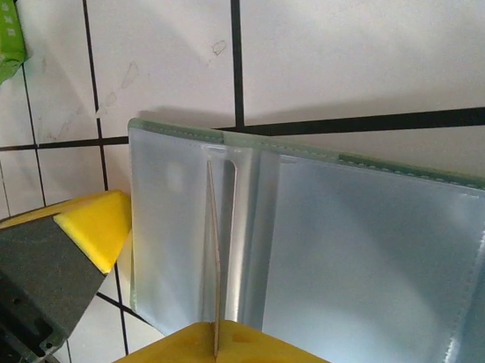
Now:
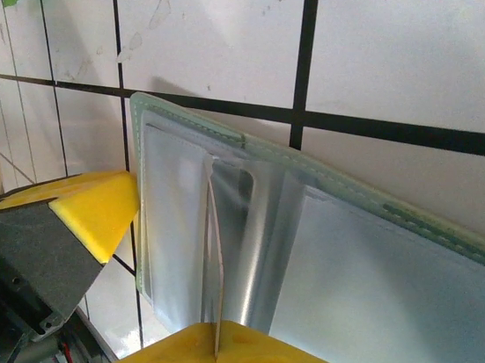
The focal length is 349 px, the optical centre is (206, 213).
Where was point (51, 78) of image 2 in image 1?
[33, 142]
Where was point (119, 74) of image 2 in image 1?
[98, 127]
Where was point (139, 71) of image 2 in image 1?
[116, 121]
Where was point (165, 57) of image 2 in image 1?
[137, 107]
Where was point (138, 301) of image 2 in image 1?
[124, 333]
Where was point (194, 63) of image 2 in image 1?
[160, 108]
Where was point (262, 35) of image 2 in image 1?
[209, 79]
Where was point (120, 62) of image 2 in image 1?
[98, 117]
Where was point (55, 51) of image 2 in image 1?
[38, 118]
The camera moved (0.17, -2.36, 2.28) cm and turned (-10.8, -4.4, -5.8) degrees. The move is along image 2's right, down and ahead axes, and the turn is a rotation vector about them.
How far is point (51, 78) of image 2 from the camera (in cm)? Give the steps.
Same point in image 1: (33, 142)
Lens distortion: small
Corrected for the turn = (33, 142) rotated by (10.8, 4.4, 5.8) degrees = (67, 57)
Shift in y = 57 - 78 = -21 px
Pixels from centre = 57 - 213 = -156 px
Depth = (focal length * move down - pixels from centre * move ahead) / shift = (349 * (-2.36) - (-156) * 2.28) / (-21) = (-823.64 - (-355.68)) / (-21) = -467.96 / (-21) = 22.3 cm
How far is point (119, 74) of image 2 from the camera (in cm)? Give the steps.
Same point in image 1: (98, 127)
Lens distortion: small
Corrected for the turn = (98, 127) rotated by (10.8, 4.4, 5.8) degrees = (133, 46)
Shift in y = 46 - 74 = -28 px
Pixels from centre = 46 - 213 = -167 px
Depth = (focal length * move down - pixels from centre * move ahead) / shift = (349 * (-2.36) - (-167) * 2.28) / (-28) = (-823.64 - (-380.76)) / (-28) = -442.88 / (-28) = 15.8 cm
